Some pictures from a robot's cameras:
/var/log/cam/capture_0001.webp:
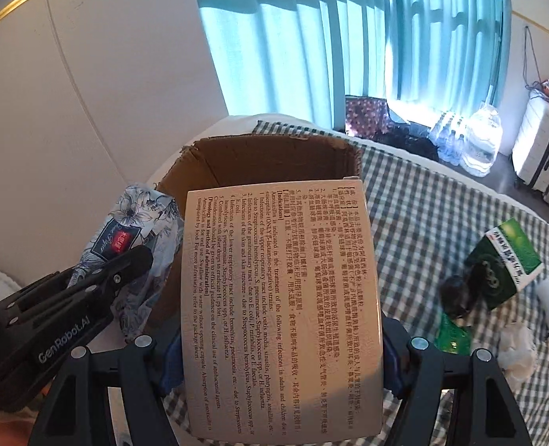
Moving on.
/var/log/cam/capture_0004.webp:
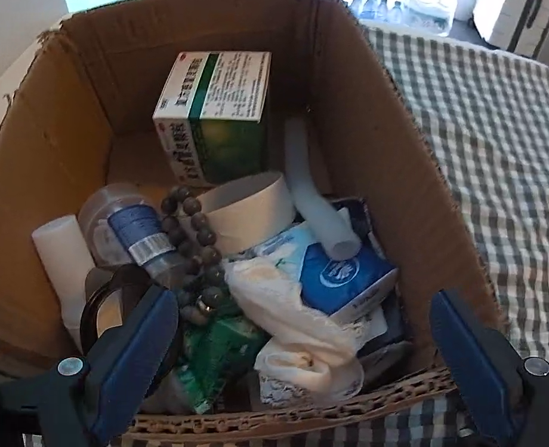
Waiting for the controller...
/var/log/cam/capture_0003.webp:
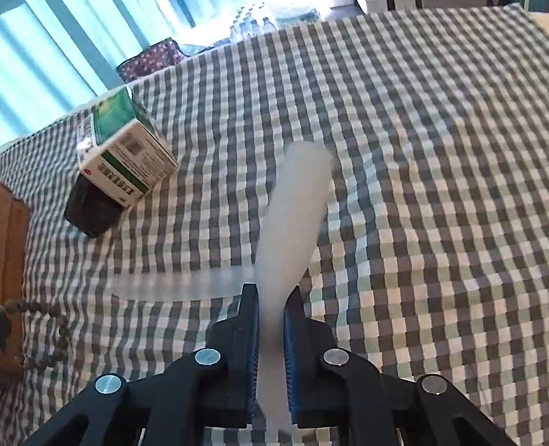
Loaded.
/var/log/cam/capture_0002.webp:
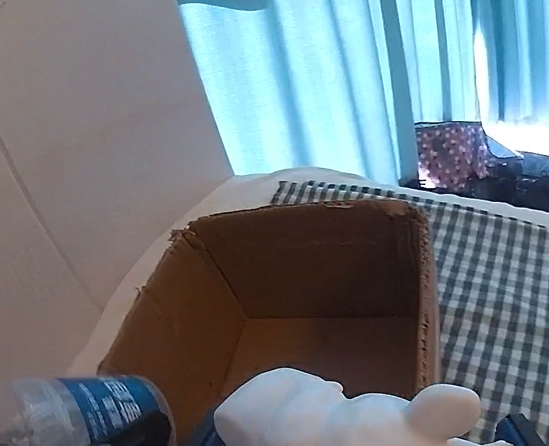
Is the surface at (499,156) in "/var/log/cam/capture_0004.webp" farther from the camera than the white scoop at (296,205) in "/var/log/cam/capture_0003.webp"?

Yes.

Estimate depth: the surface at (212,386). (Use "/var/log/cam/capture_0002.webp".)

0.376 m.

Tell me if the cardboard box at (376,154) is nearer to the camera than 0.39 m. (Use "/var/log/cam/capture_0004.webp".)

Yes.

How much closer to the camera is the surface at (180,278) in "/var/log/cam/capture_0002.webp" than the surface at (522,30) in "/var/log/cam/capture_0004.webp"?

0.890 m.

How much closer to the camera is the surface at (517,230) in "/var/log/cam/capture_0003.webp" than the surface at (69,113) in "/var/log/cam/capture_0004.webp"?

0.052 m.

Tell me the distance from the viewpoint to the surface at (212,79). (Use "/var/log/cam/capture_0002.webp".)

0.766 m.

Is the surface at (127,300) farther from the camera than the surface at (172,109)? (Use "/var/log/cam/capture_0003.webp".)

No.

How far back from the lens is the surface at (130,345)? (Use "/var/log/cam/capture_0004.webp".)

0.085 m.

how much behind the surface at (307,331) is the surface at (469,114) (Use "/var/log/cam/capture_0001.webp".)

1.219 m.

